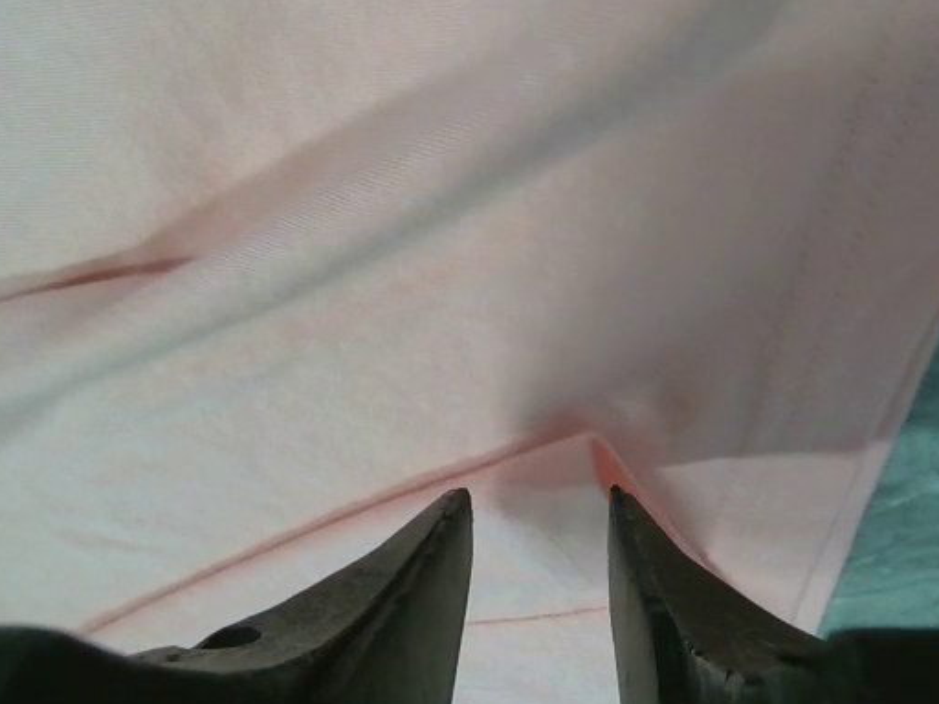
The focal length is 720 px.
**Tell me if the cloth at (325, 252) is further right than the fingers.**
No.

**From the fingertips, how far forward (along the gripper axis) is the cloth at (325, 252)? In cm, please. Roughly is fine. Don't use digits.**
Four centimetres.

